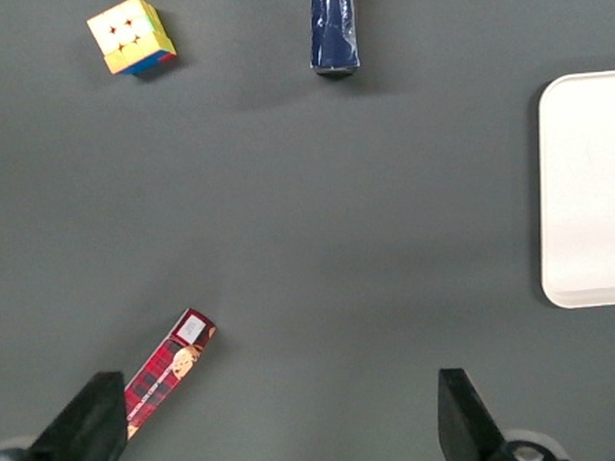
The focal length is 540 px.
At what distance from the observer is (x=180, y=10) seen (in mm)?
561

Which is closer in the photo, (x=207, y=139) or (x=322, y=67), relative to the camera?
(x=322, y=67)

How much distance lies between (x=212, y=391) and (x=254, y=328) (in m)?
0.10

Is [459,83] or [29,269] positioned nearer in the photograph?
[459,83]

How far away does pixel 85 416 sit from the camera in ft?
0.42

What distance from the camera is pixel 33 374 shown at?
662mm

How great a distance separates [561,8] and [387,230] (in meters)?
0.30

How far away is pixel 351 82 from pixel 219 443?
18.22 inches

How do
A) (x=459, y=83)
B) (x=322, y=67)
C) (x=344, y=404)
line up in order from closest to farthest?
(x=322, y=67) < (x=459, y=83) < (x=344, y=404)

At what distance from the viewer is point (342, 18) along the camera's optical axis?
1.471ft

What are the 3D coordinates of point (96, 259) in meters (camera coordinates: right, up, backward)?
(-0.244, -0.033, -0.627)

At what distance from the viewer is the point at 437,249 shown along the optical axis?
616mm

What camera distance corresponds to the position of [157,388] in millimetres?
572

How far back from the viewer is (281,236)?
2.020ft

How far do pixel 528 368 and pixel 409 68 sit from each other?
38.2 centimetres

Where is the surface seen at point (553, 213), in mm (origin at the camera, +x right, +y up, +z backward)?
(279, 19, -602)

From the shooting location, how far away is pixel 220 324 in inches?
25.27

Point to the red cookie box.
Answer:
[168,371]
